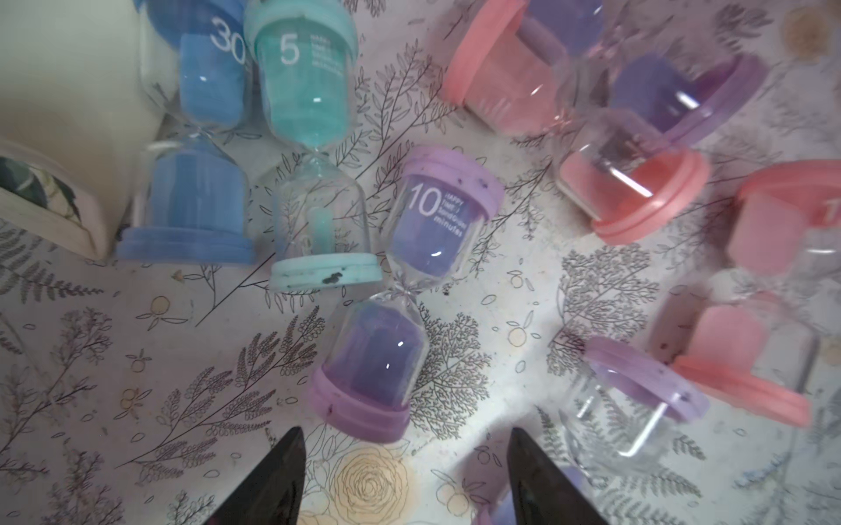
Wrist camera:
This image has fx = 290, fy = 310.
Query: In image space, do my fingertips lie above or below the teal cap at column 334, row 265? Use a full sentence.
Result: The fingertips appear below the teal cap at column 334, row 265 in the 2D image.
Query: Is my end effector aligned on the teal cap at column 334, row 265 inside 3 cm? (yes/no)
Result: No
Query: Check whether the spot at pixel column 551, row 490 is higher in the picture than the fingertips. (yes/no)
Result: No.
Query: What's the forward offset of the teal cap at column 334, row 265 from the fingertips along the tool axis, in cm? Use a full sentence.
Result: Moving straight along its axis, the tool tip reaches the level of the teal cap at column 334, row 265 after 3 cm.
